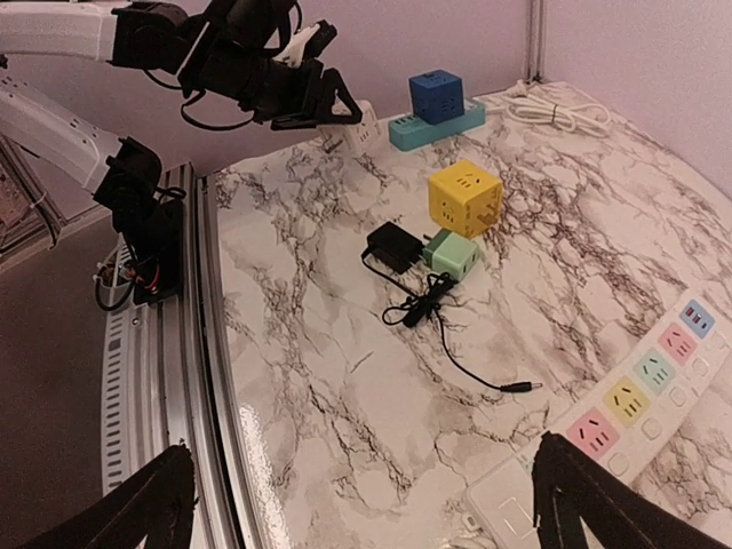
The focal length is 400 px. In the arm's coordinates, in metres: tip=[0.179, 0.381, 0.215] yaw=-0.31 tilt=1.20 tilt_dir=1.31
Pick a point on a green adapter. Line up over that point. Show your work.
Green adapter: pixel (451, 254)
Going straight down, the gripper lands at: (400, 531)
Gap right in the image ≈ 0.069 m
Gap up in the image ≈ 0.243 m
Image right, in the arm's axes = (cos(yaw), sin(yaw)) = (cos(-0.31), sin(-0.31)) = (0.952, -0.305)
Image up, in the arm's axes = (-sin(yaw), cos(yaw)) = (0.305, 0.952)
Move = gap right × image right + gap up × image up = 0.069 × (0.952, -0.305) + 0.243 × (0.305, 0.952) = (0.140, 0.210) m
Target = tip + move = (0.179, 0.381) + (0.140, 0.210) = (0.319, 0.591) m
Length of the move = √(0.140² + 0.210²) = 0.252 m
Lined up already (within 0.02 m)? 0.252 ≥ 0.02, so no
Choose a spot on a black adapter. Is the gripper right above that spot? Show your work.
Black adapter: pixel (392, 245)
Going straight down, the gripper lands at: (400, 531)
Gap right in the image ≈ 0.014 m (as if seen from straight overhead; perspective puts the point's pixel left of the landing spot)
Gap up in the image ≈ 0.266 m
Image right, in the arm's axes = (cos(yaw), sin(yaw)) = (cos(-0.31), sin(-0.31)) = (0.952, -0.305)
Image up, in the arm's axes = (-sin(yaw), cos(yaw)) = (0.305, 0.952)
Move = gap right × image right + gap up × image up = 0.014 × (0.952, -0.305) + 0.266 × (0.305, 0.952) = (0.094, 0.249) m
Target = tip + move = (0.179, 0.381) + (0.094, 0.249) = (0.273, 0.630) m
Length of the move = √(0.094² + 0.249²) = 0.266 m
Lined up (within 0.02 m)? 0.266 ≥ 0.02, so no
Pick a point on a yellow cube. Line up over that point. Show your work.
Yellow cube: pixel (466, 195)
Going straight down, the gripper lands at: (400, 531)
Gap right in the image ≈ 0.093 m
Gap up in the image ≈ 0.290 m
Image right, in the arm's axes = (cos(yaw), sin(yaw)) = (cos(-0.31), sin(-0.31)) = (0.952, -0.305)
Image up, in the arm's axes = (-sin(yaw), cos(yaw)) = (0.305, 0.952)
Move = gap right × image right + gap up × image up = 0.093 × (0.952, -0.305) + 0.290 × (0.305, 0.952) = (0.177, 0.248) m
Target = tip + move = (0.179, 0.381) + (0.177, 0.248) = (0.356, 0.629) m
Length of the move = √(0.177² + 0.248²) = 0.305 m
Lined up already (within 0.02 m)? 0.305 ≥ 0.02, so no
